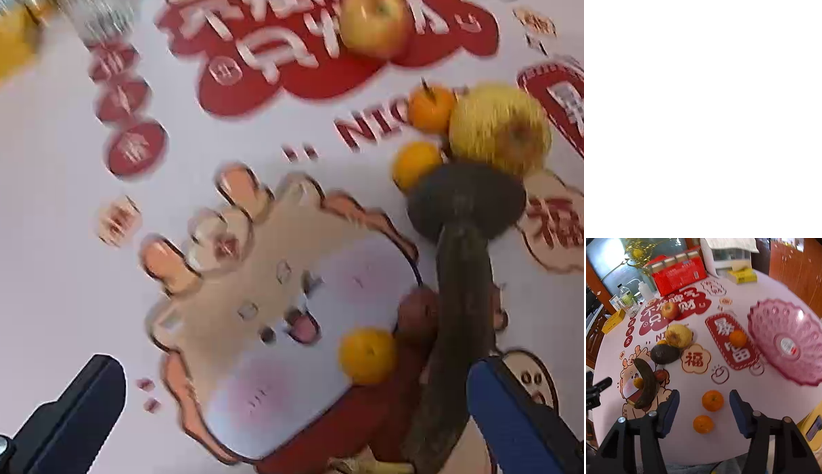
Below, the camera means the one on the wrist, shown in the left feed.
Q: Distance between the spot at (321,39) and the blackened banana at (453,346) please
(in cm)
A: 29.6 cm
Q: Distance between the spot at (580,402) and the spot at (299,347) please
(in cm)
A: 18.4 cm
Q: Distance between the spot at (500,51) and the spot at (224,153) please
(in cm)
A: 28.1 cm
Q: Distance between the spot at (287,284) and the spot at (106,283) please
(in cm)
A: 12.5 cm
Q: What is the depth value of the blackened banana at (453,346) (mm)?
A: 187 mm
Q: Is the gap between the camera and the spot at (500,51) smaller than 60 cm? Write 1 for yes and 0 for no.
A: 1
